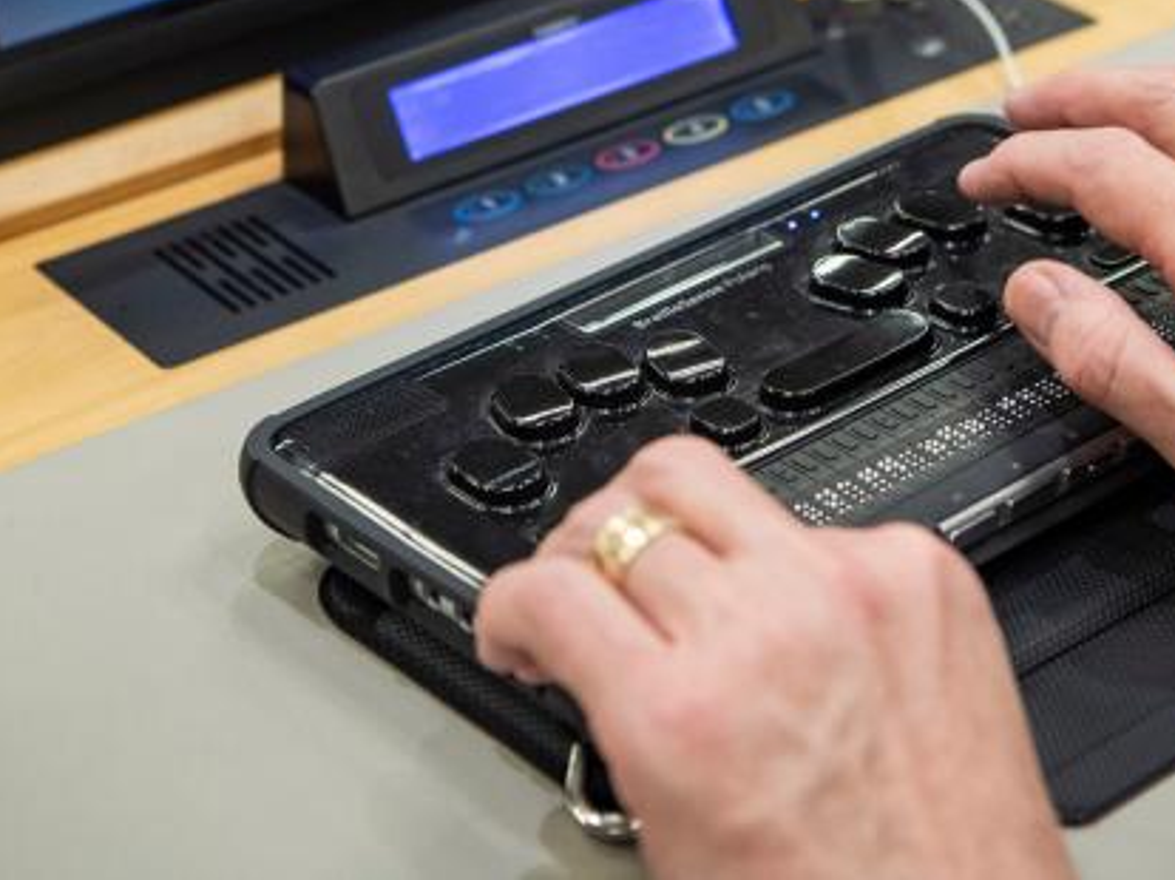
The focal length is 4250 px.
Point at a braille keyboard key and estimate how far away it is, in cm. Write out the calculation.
Pixel: (847, 361)
Edges: (762, 398), (926, 325)
Apparent size = sqrt((926 - 762)^2 + (398 - 325)^2) = 180 px
Physical size ≈ 4.4 cm
Distance = focal length * physical size / apparent size = 4250 * 4.4 / 180 = 103.9 cm
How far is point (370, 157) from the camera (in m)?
1.174
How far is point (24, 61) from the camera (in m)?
1.173
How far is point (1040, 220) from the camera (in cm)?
107.7
